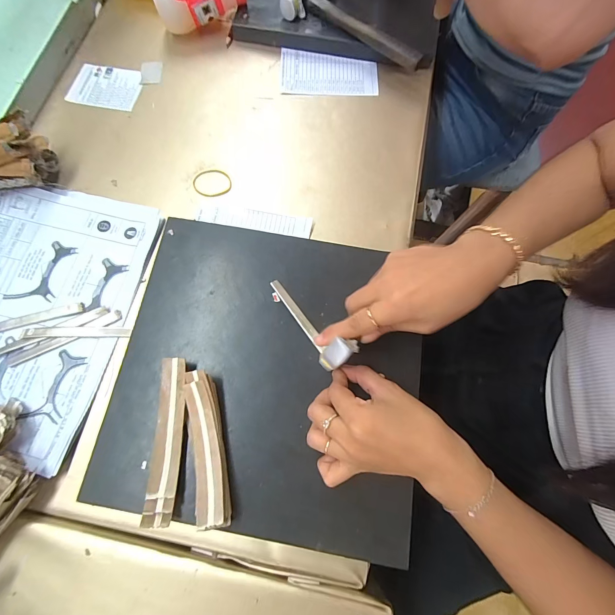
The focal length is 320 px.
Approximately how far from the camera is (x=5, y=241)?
1.252ft

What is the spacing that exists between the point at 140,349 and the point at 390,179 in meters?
0.365

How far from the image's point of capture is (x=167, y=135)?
440 millimetres

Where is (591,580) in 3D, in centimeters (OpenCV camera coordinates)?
(21.5, 20.7, 24.3)

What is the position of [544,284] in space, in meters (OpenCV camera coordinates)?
(0.332, -0.032, 0.450)

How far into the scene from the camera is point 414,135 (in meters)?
0.445

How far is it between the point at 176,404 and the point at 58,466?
0.133 metres

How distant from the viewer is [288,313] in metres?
0.345

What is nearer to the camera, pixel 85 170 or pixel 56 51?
pixel 85 170

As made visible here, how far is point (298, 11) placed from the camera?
0.459 metres

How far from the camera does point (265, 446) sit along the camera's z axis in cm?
30.8

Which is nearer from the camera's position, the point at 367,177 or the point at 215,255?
the point at 215,255

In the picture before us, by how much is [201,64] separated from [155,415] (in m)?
0.489

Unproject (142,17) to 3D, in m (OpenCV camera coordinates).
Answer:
(-0.255, -0.449, 0.497)

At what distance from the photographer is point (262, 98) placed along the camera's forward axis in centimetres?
45.5

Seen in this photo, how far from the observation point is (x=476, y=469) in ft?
0.825

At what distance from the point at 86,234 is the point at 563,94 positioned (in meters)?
0.749

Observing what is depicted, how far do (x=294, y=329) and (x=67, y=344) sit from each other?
0.249 m

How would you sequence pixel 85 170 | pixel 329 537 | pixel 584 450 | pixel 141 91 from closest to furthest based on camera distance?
pixel 584 450
pixel 329 537
pixel 85 170
pixel 141 91

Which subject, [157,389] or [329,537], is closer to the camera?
[329,537]

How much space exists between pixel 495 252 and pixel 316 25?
1.423 ft

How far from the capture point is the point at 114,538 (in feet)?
0.995

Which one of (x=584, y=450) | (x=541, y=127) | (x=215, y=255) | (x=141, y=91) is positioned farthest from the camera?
(x=541, y=127)
